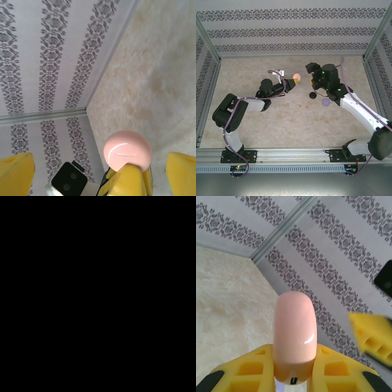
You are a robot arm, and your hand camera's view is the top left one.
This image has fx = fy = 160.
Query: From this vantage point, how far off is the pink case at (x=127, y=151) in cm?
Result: 15.3
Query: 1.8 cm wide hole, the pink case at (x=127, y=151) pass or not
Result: Nope
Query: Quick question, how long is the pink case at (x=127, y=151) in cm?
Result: 4.7
